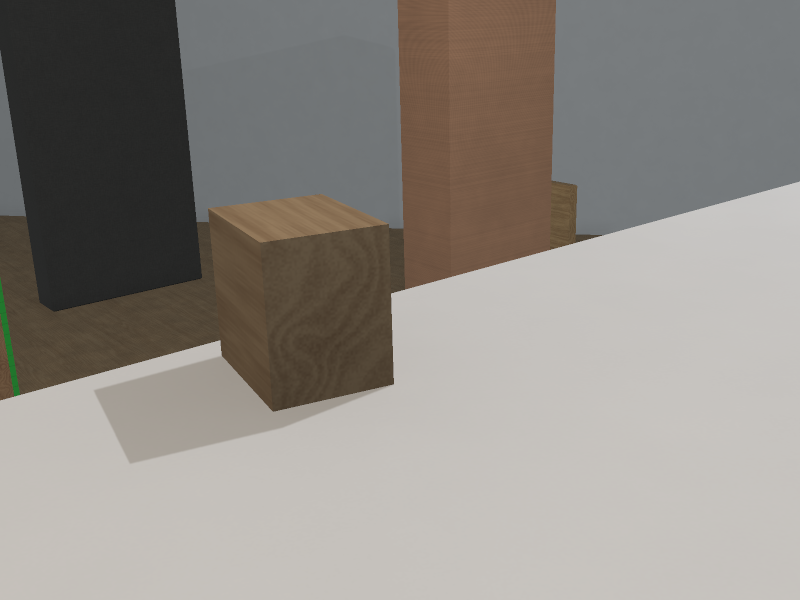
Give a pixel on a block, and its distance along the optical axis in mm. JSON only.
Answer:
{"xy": [303, 298], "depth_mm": 193}

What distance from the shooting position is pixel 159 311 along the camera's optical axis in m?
2.758

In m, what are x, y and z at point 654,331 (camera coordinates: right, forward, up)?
(0.065, 0.237, -0.008)

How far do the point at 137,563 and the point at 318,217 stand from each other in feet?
0.287

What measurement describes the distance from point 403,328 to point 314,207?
46 mm

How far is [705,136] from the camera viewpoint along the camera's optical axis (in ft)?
10.752

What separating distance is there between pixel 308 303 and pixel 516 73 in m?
1.205

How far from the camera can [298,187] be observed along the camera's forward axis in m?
3.702

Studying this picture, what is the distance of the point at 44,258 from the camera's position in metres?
2.726

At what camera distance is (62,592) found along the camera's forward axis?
13.9 cm

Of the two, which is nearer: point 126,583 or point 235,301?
point 126,583

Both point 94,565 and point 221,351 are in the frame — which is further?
point 221,351

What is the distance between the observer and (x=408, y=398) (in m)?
0.202

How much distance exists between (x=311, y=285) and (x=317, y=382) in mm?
22

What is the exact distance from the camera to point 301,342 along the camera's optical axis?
0.642 feet

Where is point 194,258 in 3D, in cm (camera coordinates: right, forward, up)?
(-67.2, 303.4, 13.6)

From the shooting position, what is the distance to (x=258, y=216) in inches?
8.17

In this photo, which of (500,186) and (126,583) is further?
(500,186)
